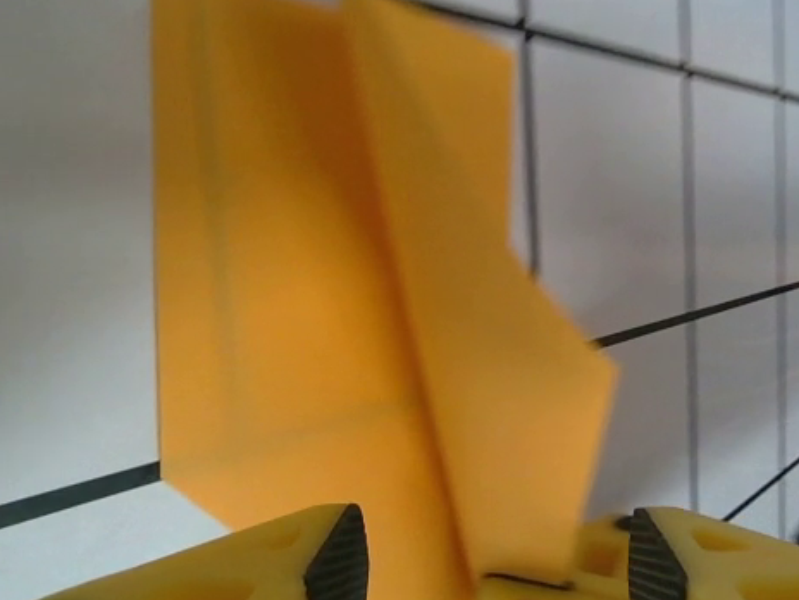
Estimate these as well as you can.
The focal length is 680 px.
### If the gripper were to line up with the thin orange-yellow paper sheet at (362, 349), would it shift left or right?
Left.

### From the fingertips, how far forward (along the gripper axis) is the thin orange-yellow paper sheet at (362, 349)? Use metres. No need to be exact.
0.07 metres.

